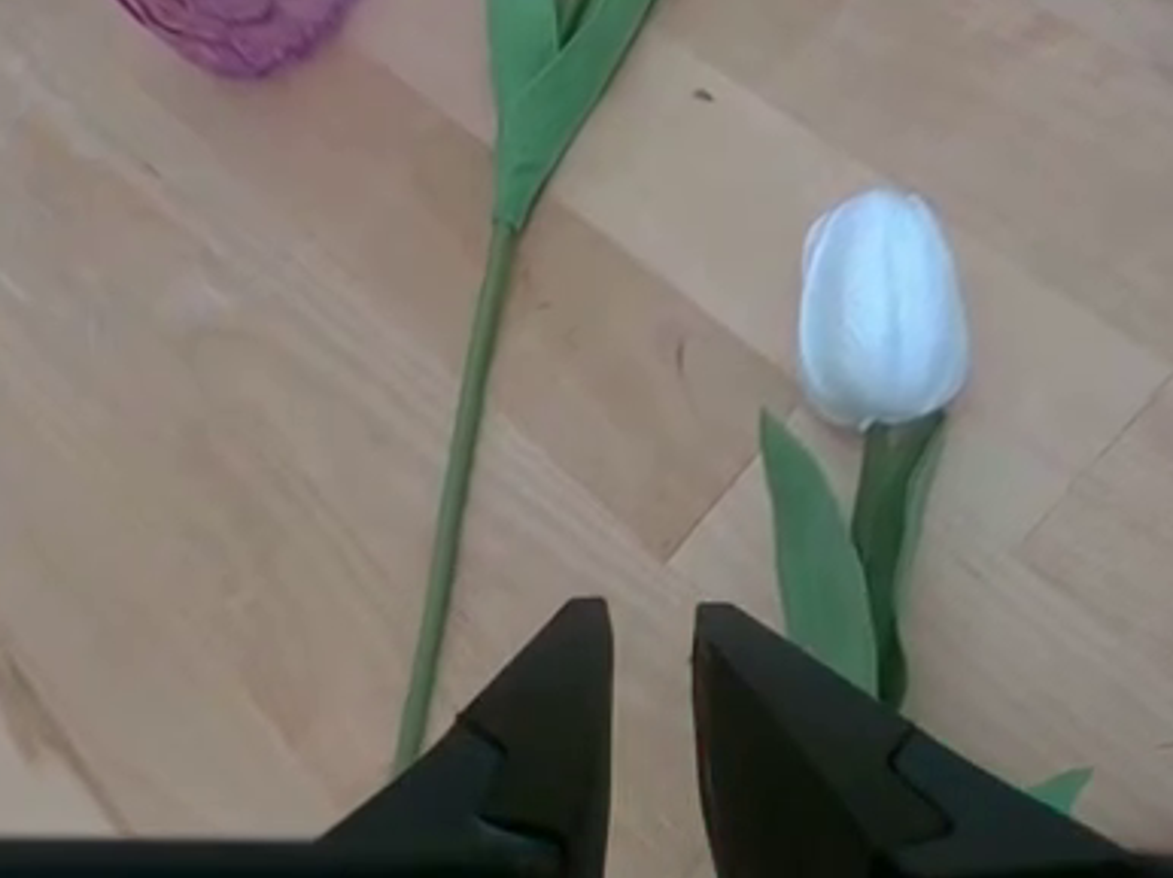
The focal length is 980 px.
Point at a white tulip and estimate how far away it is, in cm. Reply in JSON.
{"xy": [879, 335], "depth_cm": 17.9}
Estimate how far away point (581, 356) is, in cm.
22.9
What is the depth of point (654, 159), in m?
0.232
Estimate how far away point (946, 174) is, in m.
0.210
